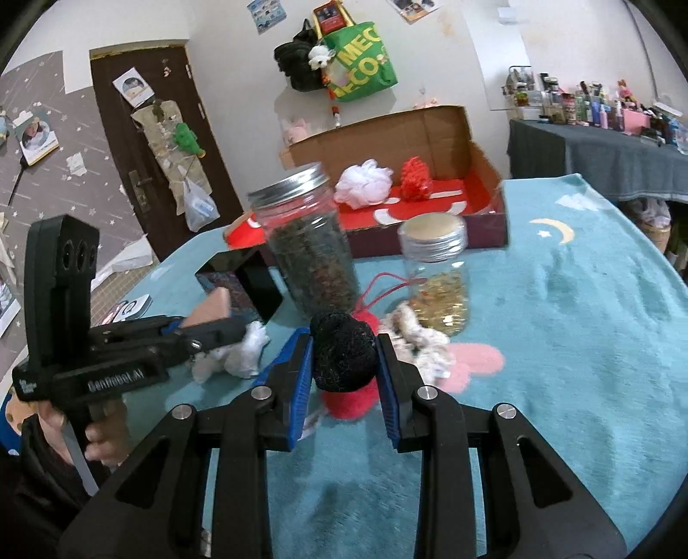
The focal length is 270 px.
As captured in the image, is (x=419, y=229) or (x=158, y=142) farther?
(x=158, y=142)

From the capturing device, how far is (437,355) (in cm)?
13.0

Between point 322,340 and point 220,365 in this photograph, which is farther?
point 220,365

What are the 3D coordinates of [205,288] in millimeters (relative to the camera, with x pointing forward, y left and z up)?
(256, 145, -16)

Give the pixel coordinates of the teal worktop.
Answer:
(580, 310)

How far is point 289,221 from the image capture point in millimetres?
164

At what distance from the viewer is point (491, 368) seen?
0.455 feet

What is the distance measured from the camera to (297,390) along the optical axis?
7.7 cm

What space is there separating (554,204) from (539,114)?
3.480ft

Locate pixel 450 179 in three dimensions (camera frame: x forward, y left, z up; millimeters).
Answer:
(438, -200, 175)

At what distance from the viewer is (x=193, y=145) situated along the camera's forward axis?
4.382 feet

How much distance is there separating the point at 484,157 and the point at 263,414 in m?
0.330

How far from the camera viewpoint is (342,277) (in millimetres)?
196

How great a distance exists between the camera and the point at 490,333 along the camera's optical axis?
16.1 cm

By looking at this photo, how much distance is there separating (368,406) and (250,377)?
107 mm

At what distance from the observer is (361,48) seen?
34.23 inches

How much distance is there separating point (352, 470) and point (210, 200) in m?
1.630

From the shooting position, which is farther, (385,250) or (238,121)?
(238,121)

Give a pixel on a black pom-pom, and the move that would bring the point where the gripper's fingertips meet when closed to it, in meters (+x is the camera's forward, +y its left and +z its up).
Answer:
[344, 357], offset (-0.024, 0.000, 0.003)
